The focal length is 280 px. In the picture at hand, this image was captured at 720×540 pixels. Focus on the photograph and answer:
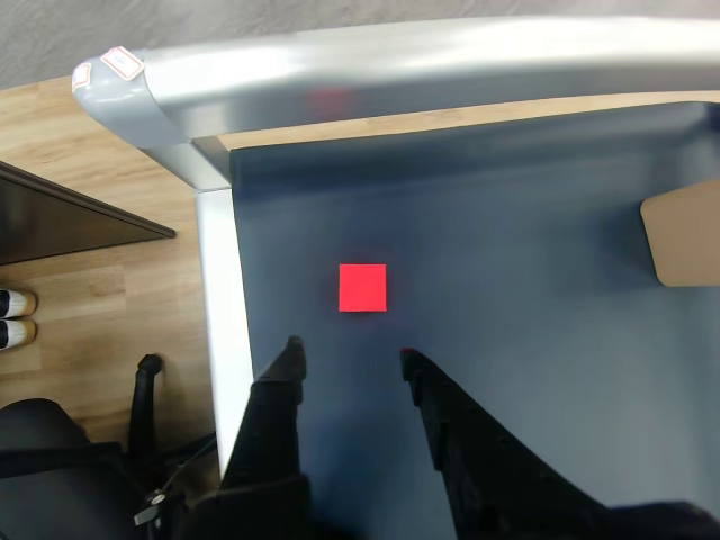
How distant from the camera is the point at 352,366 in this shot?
0.550 feet

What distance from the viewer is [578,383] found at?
16.6 centimetres

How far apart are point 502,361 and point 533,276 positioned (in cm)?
5.6

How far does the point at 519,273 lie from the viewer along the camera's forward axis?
0.17 meters

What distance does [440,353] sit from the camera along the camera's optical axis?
16.9 centimetres

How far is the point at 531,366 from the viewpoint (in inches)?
6.58

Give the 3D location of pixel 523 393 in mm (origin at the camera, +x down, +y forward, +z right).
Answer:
(74, 166, 103)

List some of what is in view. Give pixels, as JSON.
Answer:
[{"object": "cube", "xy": [362, 286]}]

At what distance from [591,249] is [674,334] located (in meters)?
0.07

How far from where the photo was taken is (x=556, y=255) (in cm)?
17.4

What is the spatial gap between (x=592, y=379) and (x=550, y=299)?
0.173ft

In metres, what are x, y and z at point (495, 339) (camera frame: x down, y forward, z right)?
(0.042, 0.169, 0.087)

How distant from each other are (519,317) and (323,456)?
144 millimetres

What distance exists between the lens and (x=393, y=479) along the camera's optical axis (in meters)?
0.16

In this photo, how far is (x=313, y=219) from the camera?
0.17m
